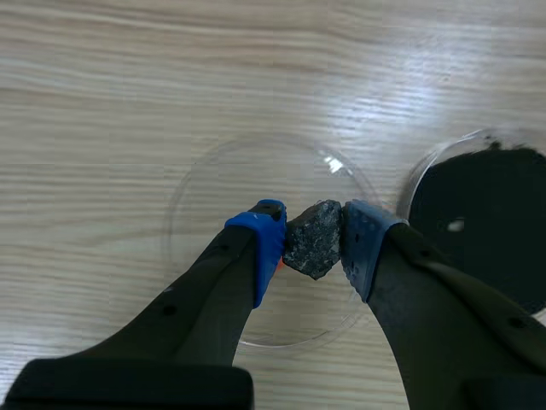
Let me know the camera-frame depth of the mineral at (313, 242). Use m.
0.139 metres
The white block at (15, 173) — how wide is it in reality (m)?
I don't see the white block anywhere in the frame.
